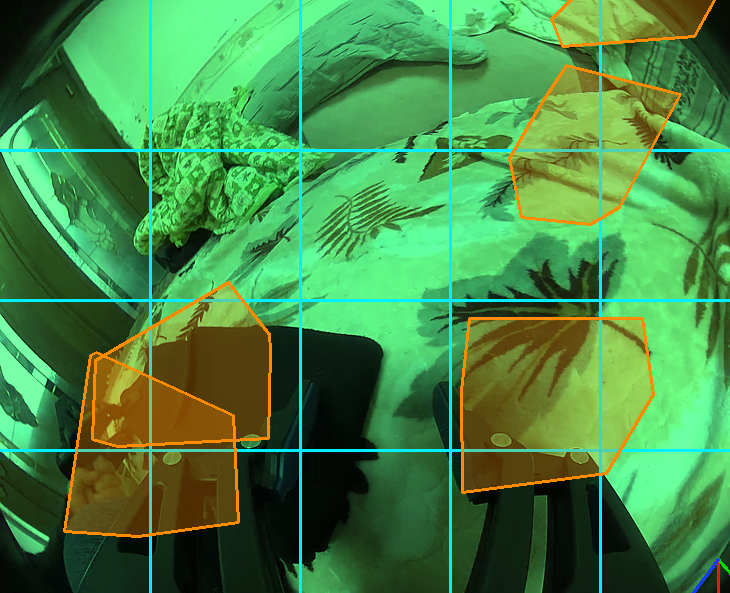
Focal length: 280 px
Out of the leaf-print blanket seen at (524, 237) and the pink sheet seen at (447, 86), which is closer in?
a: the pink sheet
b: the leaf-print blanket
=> b: the leaf-print blanket
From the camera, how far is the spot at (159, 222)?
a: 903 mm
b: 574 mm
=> b: 574 mm
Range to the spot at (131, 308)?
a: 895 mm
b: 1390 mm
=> a: 895 mm
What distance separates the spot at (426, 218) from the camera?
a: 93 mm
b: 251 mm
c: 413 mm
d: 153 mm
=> b: 251 mm
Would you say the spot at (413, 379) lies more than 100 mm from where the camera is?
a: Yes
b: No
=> a: Yes
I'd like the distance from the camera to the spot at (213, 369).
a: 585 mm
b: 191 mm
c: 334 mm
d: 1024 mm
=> b: 191 mm
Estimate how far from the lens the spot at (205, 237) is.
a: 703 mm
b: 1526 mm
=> a: 703 mm
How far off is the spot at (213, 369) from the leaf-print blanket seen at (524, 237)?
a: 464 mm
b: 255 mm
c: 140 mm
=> b: 255 mm
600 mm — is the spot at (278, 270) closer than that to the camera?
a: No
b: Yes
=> b: Yes
